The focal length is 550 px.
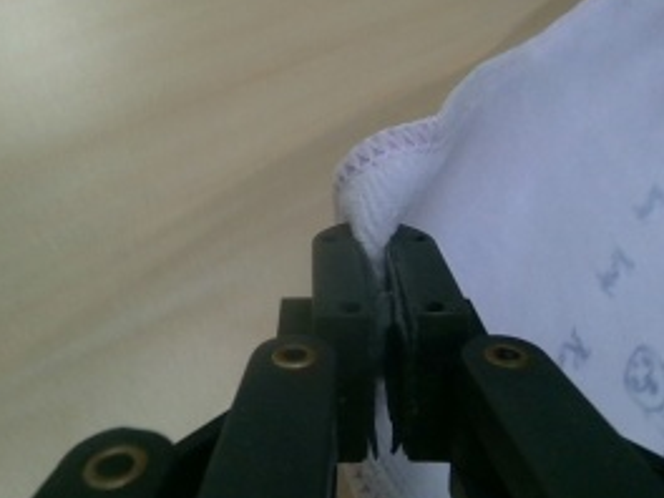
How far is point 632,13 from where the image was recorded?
20.7 centimetres

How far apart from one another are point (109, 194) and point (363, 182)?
82 millimetres

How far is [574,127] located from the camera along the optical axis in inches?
7.60

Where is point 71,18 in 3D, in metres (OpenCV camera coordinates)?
(-0.096, -0.085, 0.195)

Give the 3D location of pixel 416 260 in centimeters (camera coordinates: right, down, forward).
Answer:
(1.4, 0.2, 9.2)

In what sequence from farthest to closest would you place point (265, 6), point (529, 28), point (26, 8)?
point (529, 28), point (265, 6), point (26, 8)

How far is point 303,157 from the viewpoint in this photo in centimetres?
18.8

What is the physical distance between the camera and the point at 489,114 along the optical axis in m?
0.171

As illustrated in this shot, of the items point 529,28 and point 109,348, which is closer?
point 109,348

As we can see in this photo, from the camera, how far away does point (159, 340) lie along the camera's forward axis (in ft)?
0.461

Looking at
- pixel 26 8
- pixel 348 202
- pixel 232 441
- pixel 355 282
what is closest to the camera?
pixel 232 441

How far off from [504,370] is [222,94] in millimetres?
156

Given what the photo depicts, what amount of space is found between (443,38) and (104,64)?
15.0cm

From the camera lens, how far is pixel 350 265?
0.091 metres

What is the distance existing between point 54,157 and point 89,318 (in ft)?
0.180

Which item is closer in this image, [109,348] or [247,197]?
[109,348]

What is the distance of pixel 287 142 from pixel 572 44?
105 millimetres

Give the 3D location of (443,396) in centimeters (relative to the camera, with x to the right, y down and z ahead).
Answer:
(1.5, 2.0, 7.7)

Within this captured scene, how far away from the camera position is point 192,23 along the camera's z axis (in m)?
0.210

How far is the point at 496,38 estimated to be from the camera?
26.5cm

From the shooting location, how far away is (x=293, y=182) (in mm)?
181

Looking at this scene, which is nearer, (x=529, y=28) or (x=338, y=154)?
(x=338, y=154)

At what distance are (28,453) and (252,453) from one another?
0.297ft
